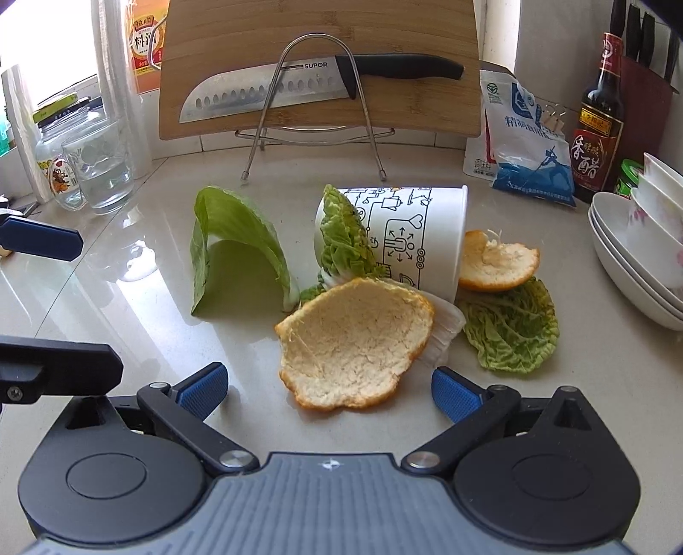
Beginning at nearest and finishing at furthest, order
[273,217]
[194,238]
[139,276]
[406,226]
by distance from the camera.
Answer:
[406,226] < [194,238] < [139,276] < [273,217]

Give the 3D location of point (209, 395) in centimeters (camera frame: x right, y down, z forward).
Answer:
(-4.8, 4.0, 11.4)

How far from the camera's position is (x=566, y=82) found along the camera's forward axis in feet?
0.97

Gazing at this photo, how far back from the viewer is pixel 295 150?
14.65 inches

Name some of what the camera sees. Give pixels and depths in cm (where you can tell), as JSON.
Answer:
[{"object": "bamboo cutting board", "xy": [320, 51], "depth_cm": 24.9}, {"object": "large orange peel", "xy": [356, 348], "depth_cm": 15.3}, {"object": "vinegar bottle", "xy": [598, 124]}, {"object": "salt bag", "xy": [525, 137], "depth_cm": 27.9}, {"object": "smooth cabbage leaf", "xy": [240, 217]}, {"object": "white printed paper cup", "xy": [405, 230], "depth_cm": 15.5}]

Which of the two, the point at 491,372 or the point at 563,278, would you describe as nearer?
the point at 491,372

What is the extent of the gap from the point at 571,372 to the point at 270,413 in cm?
17.7

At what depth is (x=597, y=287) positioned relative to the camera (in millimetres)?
200

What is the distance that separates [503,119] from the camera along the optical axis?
28.4 cm

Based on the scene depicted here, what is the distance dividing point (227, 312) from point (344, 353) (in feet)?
0.27

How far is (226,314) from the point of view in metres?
0.19

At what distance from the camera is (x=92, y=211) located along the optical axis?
0.29 m

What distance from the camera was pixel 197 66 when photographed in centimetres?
25.2

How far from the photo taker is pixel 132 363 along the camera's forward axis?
0.523ft

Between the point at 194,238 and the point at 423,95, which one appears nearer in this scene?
the point at 194,238

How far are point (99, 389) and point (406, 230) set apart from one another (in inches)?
5.87

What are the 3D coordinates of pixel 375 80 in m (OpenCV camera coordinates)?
(0.044, -0.214, 0.265)

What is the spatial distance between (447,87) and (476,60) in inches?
2.18
